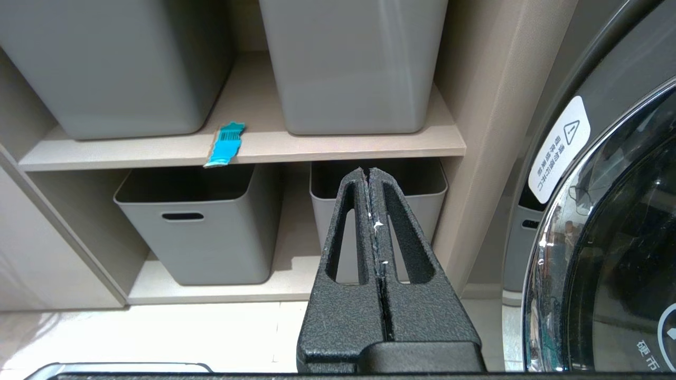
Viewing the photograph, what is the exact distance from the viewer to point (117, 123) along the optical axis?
0.559m

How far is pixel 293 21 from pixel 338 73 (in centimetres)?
9.1

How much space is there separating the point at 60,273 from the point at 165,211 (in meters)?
0.300

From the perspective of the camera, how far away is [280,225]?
0.951 m

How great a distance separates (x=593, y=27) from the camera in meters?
0.270

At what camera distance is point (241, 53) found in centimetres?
83.8

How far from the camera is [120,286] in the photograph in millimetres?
780

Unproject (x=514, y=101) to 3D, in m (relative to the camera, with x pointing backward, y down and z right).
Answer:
(-0.423, -0.111, 0.219)

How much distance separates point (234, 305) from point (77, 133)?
0.494 m

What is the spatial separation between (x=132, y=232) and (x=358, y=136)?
628mm

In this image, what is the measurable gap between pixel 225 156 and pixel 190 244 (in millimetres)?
277

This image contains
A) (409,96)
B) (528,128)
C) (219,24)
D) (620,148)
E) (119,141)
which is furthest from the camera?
(219,24)

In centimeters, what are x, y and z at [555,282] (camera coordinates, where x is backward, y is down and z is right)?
(-32.6, 8.8, 20.9)

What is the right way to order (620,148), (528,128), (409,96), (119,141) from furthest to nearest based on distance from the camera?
(119,141) → (409,96) → (528,128) → (620,148)

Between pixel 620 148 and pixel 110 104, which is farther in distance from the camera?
pixel 110 104

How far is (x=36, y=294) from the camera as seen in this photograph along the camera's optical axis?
0.770 m

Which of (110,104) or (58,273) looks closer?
(110,104)

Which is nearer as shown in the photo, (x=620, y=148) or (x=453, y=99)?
(x=620, y=148)

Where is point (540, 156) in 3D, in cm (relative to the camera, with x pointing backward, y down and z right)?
(-33.5, -3.4, 19.9)

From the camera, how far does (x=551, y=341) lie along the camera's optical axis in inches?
13.28

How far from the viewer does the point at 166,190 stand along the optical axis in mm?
763

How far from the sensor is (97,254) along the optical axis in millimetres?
709

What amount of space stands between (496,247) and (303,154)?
1.234 feet
